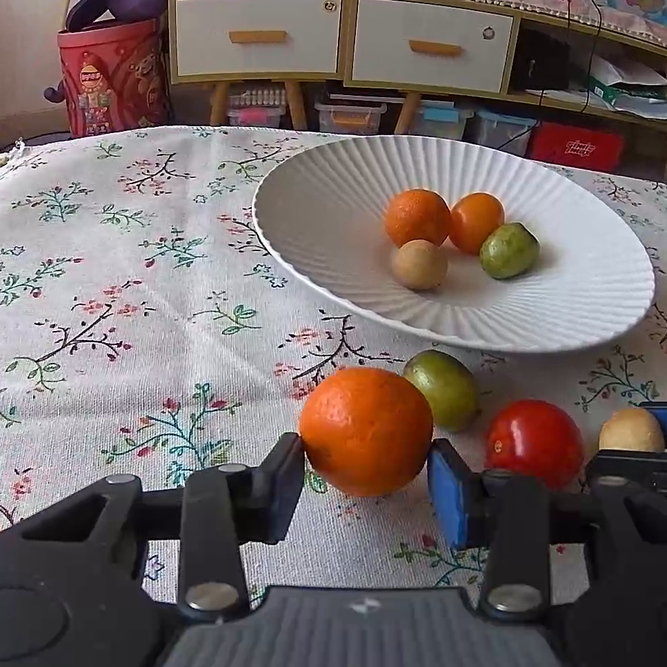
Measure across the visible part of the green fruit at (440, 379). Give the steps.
Physical span ≈ 3.4 cm
Endpoints: (423, 351), (469, 424)
Apparent span = √((469 - 423)² + (424 - 351)²) = 86 px
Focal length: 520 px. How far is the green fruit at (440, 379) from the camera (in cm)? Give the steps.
Distance from the camera = focal length · physical span / apparent span = 520 · 3.4 / 86 = 20.6 cm
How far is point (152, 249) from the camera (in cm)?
27.2
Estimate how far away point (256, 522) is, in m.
0.10
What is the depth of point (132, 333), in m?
0.22
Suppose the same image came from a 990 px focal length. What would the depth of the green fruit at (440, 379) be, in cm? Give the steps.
Distance from the camera = focal length · physical span / apparent span = 990 · 3.4 / 86 = 39.1 cm
